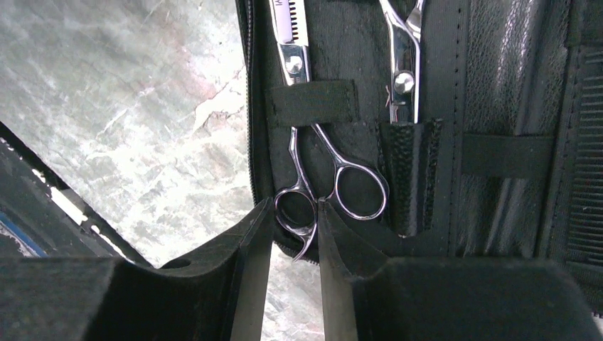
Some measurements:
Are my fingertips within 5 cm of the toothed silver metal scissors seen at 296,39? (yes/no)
No
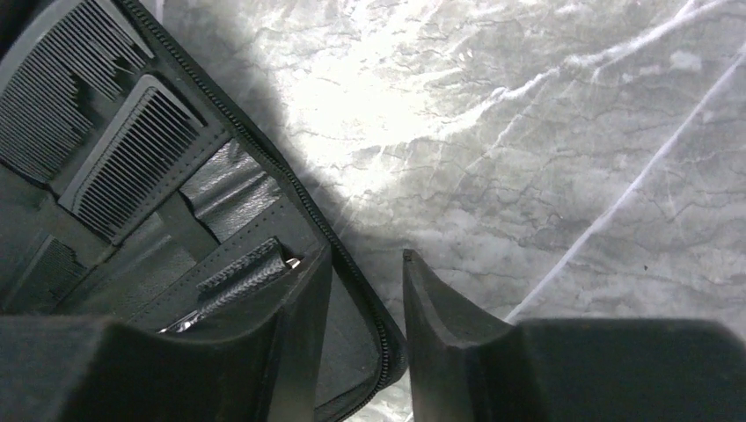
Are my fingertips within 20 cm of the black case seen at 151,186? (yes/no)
Yes
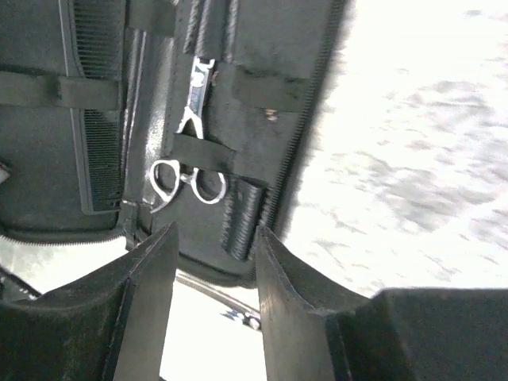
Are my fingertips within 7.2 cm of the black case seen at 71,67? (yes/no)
No
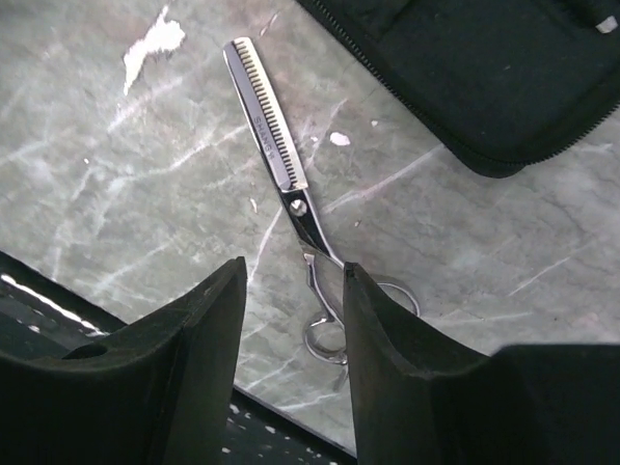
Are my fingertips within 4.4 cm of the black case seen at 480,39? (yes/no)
No
